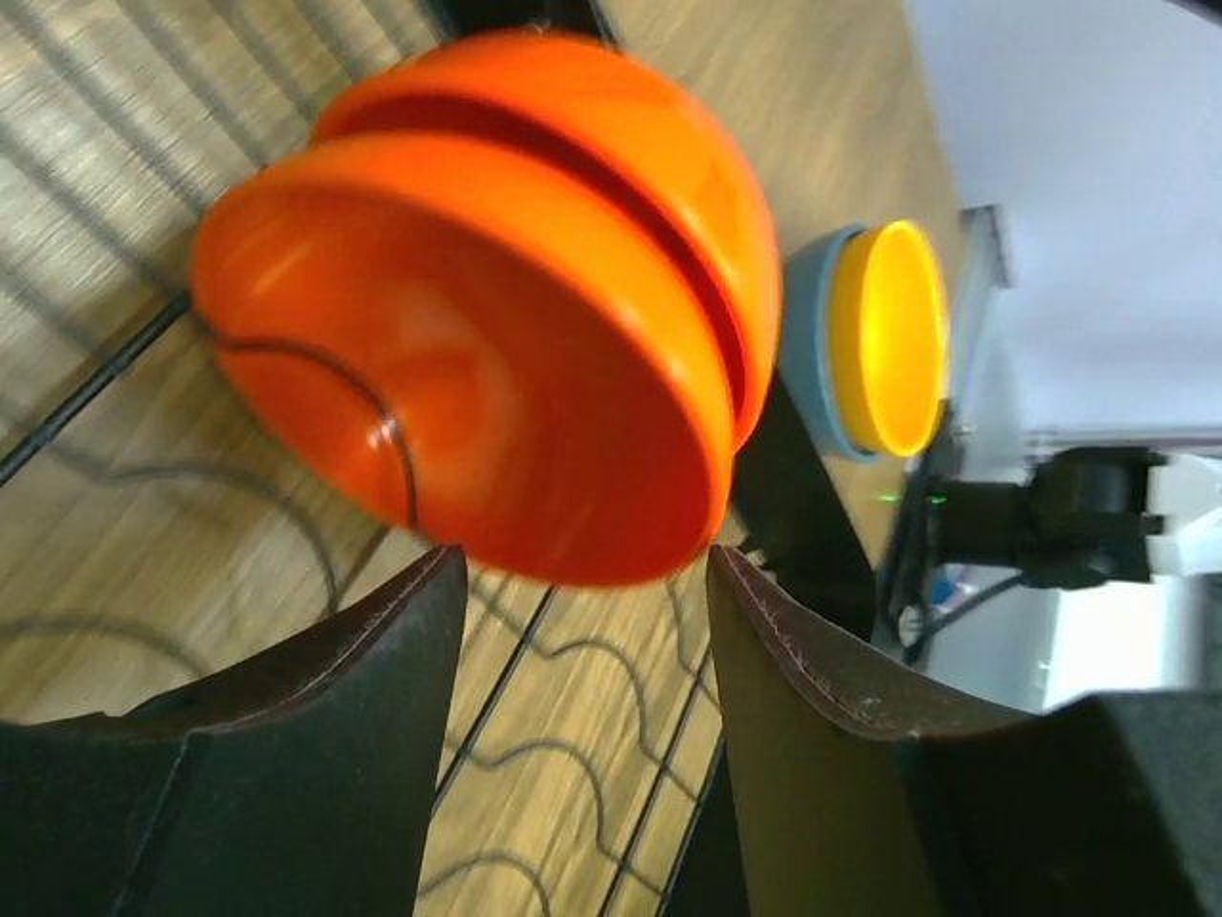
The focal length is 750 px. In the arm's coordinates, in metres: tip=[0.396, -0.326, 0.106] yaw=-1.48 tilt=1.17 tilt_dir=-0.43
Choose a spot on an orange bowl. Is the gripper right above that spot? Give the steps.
Orange bowl: pixel (499, 373)
Where the gripper would land: (361, 546)
Gap right in the picture ≈ -0.003 m
Gap up in the picture ≈ 0.040 m
Picture right, in the arm's axes = (cos(yaw), sin(yaw)) = (cos(-1.48), sin(-1.48)) = (0.091, -0.996)
Picture up, in the arm's axes = (-sin(yaw), cos(yaw)) = (0.996, 0.091)
Move = gap right × picture right + gap up × picture up = -0.003 × (0.091, -0.996) + 0.040 × (0.996, 0.091) = (0.040, 0.007) m
Target = tip + move = (0.396, -0.326) + (0.040, 0.007) = (0.436, -0.319) m
Distance to move = √(0.040² + 0.007²) = 0.041 m
Lined up (within 0.02 m)? 0.041 ≥ 0.02, so no
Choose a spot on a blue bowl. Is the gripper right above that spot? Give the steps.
Blue bowl: pixel (804, 362)
Where the gripper would land: (361, 546)
Gap right in the picture ≈ 0.198 m
Gap up in the picture ≈ 0.075 m
Picture right, in the arm's axes = (cos(yaw), sin(yaw)) = (cos(-1.48), sin(-1.48)) = (0.091, -0.996)
Picture up, in the arm's axes = (-sin(yaw), cos(yaw)) = (0.996, 0.091)
Move = gap right × picture right + gap up × picture up = 0.198 × (0.091, -0.996) + 0.075 × (0.996, 0.091) = (0.093, -0.190) m
Target = tip + move = (0.396, -0.326) + (0.093, -0.190) = (0.489, -0.516) m
Distance to move = √(0.093² + (-0.190)²) = 0.212 m
Lined up (within 0.02 m)? 0.212 ≥ 0.02, so no
